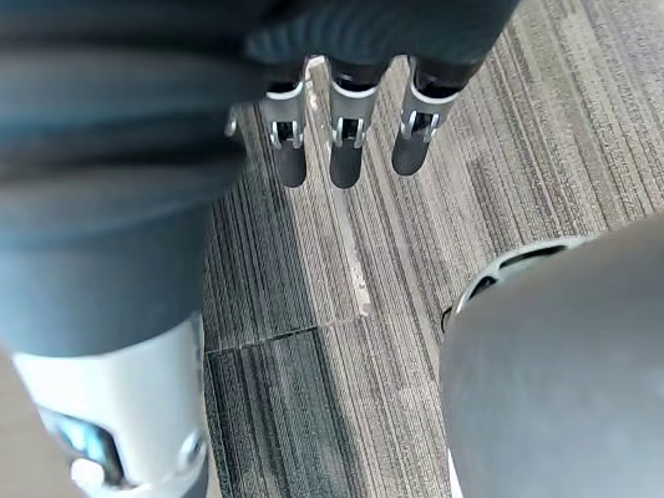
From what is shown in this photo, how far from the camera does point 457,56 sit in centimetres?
8.1

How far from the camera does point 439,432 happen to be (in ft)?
1.679

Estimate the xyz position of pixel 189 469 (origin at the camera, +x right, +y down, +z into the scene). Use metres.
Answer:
(-0.031, 0.049, 0.079)

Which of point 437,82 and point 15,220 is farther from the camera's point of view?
point 437,82

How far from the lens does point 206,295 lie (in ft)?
2.122

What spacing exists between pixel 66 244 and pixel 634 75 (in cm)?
70.9

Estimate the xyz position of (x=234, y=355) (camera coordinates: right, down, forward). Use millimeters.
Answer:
(-161, 177, 609)

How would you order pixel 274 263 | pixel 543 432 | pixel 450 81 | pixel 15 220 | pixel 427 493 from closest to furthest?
1. pixel 15 220
2. pixel 543 432
3. pixel 450 81
4. pixel 427 493
5. pixel 274 263

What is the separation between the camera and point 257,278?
631 millimetres

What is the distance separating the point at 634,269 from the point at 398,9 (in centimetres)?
6.9

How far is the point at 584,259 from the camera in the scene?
94mm

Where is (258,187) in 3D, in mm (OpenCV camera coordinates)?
(-130, -108, 670)

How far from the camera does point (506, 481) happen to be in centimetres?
8.1

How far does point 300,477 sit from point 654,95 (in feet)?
2.407

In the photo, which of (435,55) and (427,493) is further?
(427,493)

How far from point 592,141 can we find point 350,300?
0.405m

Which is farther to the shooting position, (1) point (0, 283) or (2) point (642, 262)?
(2) point (642, 262)

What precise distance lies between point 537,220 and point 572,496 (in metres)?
0.537

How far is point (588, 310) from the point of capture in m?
0.079

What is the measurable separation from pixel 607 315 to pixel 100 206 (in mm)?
91

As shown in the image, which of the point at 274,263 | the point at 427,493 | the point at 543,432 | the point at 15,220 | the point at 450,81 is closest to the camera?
the point at 15,220

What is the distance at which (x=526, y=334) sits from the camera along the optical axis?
89 millimetres

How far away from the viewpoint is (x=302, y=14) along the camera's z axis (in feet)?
0.188
